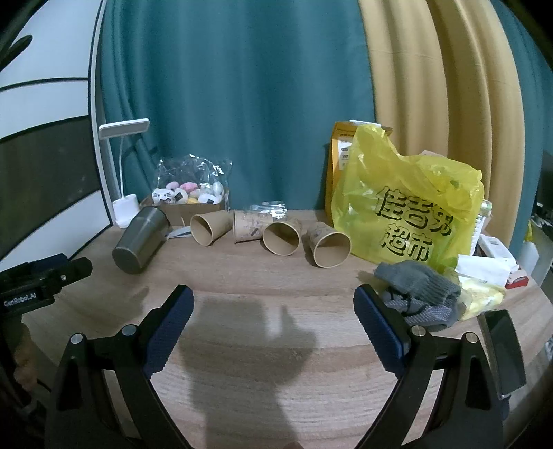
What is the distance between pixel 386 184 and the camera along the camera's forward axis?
365 millimetres

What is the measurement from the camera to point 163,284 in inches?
13.40

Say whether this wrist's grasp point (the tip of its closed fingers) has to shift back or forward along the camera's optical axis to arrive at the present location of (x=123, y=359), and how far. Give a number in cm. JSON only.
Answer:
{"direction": "back", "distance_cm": 8.3}

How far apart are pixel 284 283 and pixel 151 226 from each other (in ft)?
0.99

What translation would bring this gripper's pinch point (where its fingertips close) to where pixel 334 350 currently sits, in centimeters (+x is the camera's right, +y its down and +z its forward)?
(7.4, 12.0, 9.8)

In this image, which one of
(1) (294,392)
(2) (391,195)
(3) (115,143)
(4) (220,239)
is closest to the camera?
(1) (294,392)

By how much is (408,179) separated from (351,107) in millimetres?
302

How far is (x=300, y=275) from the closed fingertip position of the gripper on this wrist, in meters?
0.24

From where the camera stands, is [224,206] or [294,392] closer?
[294,392]

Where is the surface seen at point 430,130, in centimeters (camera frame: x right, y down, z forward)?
(45.8, -28.1, 45.3)

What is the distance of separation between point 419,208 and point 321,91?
369 millimetres

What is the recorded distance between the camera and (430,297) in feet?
0.73

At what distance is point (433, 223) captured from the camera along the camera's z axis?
30.0 cm

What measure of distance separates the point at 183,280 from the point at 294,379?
0.837 ft

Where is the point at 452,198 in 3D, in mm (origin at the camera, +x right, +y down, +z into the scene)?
(269, -41, 235)

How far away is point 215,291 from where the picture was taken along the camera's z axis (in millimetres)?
332

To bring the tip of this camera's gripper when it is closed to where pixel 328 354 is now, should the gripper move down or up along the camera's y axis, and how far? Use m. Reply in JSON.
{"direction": "down", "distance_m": 0.123}

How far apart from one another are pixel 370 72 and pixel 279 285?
0.59 meters

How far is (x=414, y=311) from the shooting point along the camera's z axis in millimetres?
227

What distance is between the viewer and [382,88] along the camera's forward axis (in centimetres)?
44.3

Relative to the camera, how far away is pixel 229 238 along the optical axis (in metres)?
0.48

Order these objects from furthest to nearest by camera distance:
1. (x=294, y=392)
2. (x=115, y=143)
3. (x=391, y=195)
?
(x=115, y=143) → (x=391, y=195) → (x=294, y=392)

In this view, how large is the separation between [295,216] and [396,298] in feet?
1.22

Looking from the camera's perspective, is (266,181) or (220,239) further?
(266,181)

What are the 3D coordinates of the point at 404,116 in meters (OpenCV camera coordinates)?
(0.367, -0.307, 0.458)

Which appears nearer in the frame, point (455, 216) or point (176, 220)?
point (455, 216)

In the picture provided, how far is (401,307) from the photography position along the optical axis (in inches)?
9.71
